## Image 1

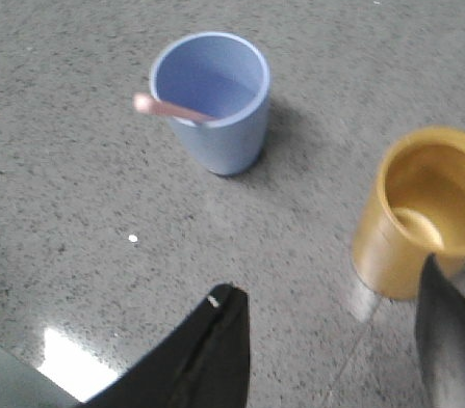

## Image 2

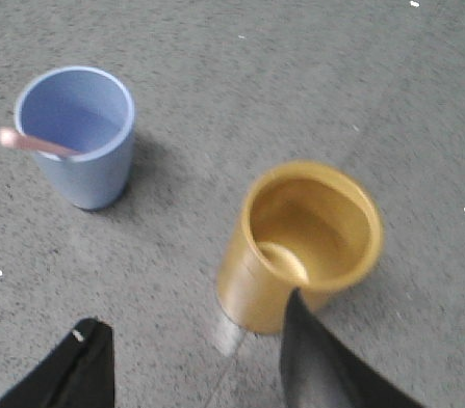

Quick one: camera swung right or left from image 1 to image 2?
Right.
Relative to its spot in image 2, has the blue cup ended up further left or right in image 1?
Right.
